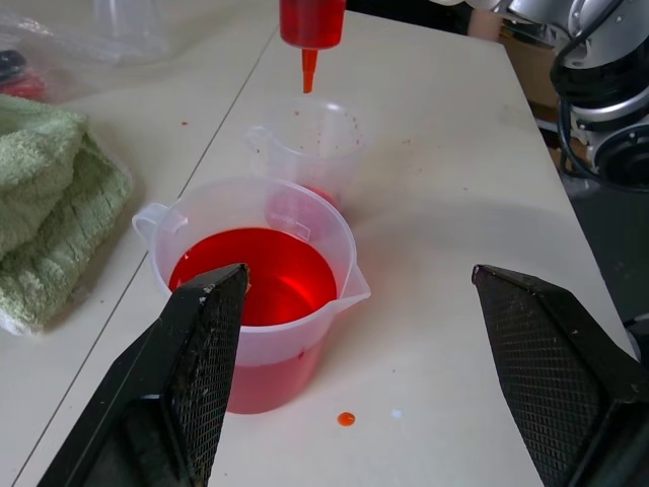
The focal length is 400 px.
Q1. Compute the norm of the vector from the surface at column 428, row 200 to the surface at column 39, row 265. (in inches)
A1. Roughly 12.7 inches.

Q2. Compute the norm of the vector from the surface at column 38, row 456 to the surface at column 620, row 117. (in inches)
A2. Roughly 17.6 inches.

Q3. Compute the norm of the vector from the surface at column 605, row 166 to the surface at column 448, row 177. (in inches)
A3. Roughly 5.5 inches.

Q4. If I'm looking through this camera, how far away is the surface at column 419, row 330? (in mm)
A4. Roughly 294 millimeters.

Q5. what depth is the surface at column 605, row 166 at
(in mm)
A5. Roughly 341 millimeters.

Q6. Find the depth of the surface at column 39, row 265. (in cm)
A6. Roughly 25.4 centimeters.

